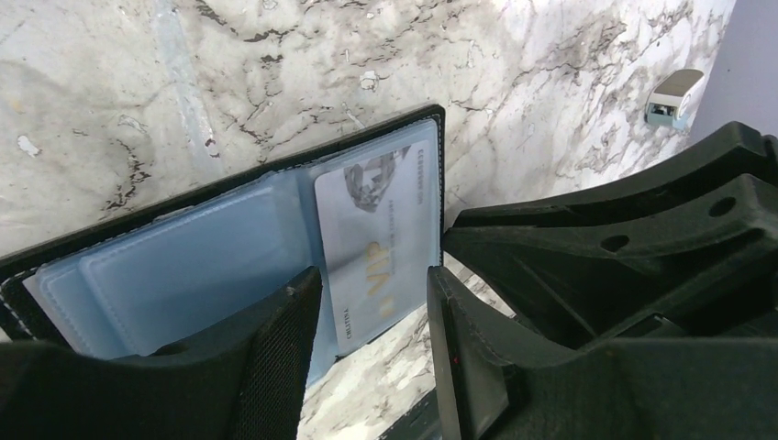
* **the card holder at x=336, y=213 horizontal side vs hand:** Left.
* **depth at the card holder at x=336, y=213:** 15 cm.
